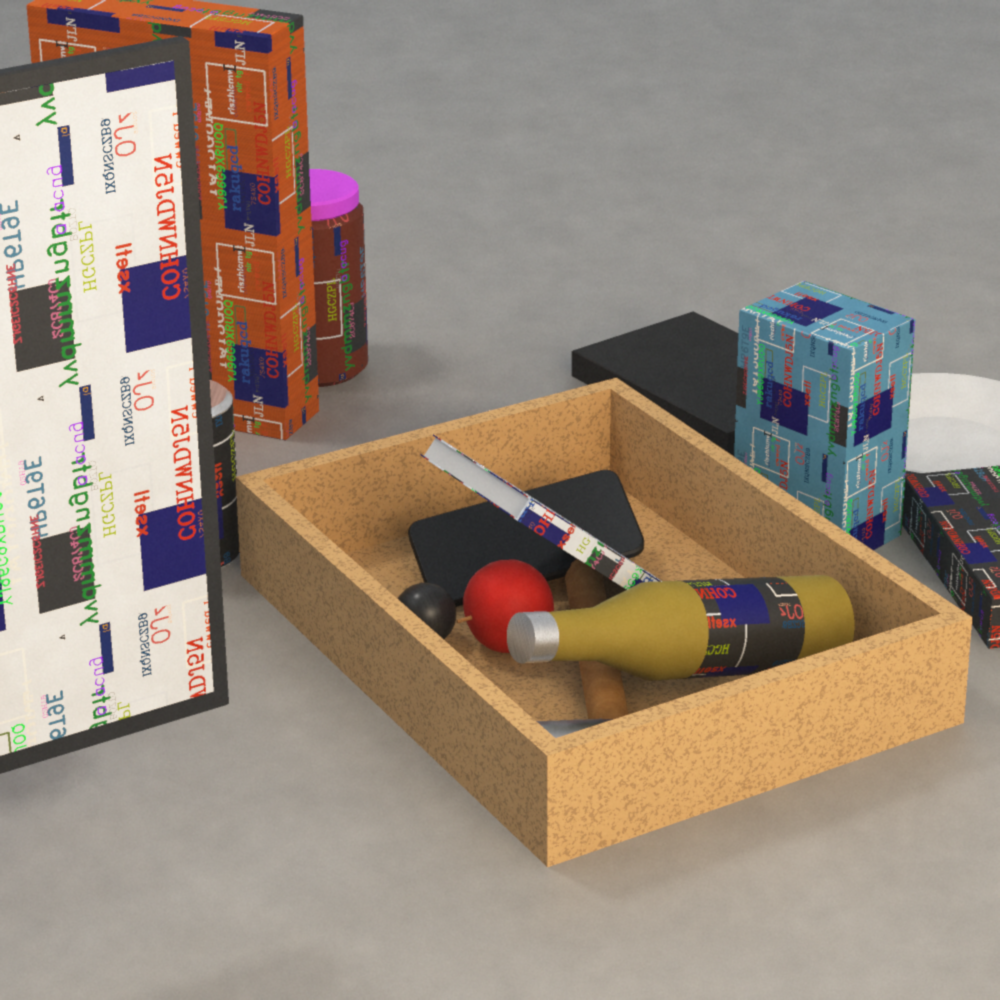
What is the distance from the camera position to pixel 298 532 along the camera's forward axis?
1816 millimetres

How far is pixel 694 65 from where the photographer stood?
9.364 ft

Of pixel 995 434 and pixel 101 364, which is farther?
pixel 995 434

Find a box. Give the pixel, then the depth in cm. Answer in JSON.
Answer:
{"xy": [828, 405], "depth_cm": 187.6}

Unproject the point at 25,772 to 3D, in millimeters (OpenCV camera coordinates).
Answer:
(-285, 164, 1705)

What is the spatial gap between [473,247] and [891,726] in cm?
84.2

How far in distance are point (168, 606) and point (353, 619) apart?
28.8cm

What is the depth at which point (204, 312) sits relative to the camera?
143.5 cm

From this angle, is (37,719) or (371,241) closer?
(37,719)

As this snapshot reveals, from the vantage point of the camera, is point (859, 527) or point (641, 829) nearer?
point (641, 829)

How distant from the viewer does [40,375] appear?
1400 millimetres

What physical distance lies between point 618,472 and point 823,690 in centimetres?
39.0

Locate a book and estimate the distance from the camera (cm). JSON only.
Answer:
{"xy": [536, 516], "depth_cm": 170.9}

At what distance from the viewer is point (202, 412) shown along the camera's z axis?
1459 millimetres

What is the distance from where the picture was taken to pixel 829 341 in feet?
6.092

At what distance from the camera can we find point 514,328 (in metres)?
2.281

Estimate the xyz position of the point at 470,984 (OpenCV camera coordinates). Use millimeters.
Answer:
(-16, 259, 1518)

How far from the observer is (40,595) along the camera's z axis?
57.13 inches

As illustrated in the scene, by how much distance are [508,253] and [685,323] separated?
245mm
